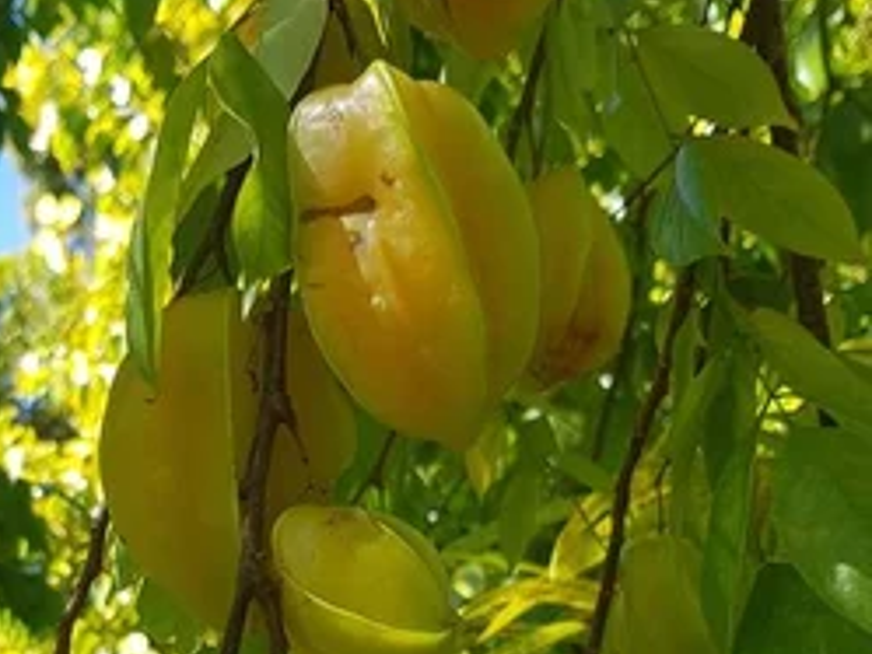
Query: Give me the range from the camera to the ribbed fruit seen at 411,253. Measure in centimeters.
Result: Depth: 72.9 centimeters.
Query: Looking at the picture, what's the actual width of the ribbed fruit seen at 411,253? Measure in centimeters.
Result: 5.8 centimeters or so.
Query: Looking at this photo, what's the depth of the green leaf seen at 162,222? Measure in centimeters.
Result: The depth is 74.9 centimeters.
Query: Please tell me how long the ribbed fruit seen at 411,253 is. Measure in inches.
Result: Best guess, 3.7 inches.
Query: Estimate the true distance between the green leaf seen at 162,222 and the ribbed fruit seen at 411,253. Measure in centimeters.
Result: Straight line: 6.5 centimeters.
